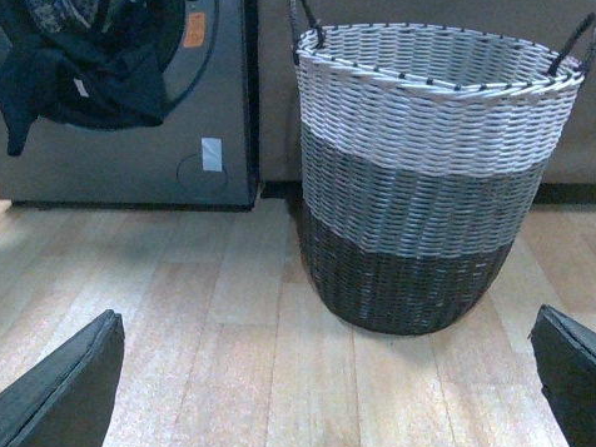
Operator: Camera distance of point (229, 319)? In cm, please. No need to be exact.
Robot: 85 cm.
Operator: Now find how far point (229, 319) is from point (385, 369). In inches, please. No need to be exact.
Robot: Straight line: 11 in.
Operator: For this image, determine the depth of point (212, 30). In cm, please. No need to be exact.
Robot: Somewhere near 92 cm.
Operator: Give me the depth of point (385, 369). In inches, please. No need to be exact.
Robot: The camera is 30 in from point (385, 369).
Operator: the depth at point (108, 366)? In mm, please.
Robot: I'd estimate 92 mm.
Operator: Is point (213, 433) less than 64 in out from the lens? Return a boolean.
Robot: true
